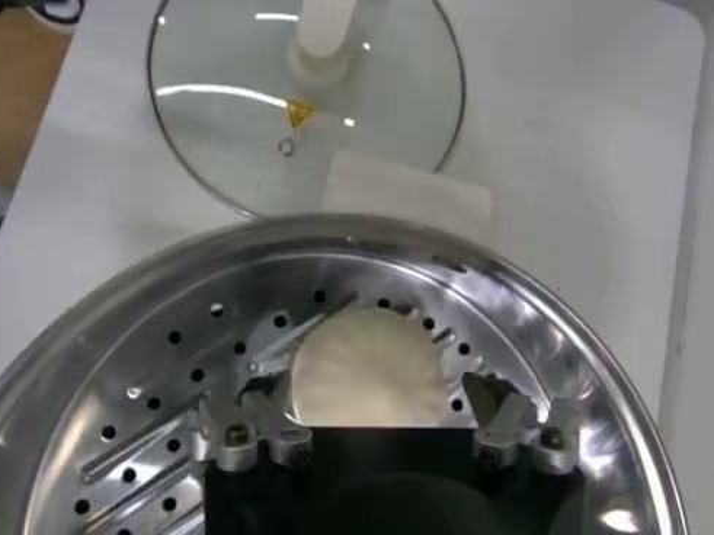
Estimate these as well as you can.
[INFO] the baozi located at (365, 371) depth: 23.0 centimetres
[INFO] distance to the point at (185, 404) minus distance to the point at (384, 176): -16.5 centimetres
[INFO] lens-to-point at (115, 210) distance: 39.5 centimetres
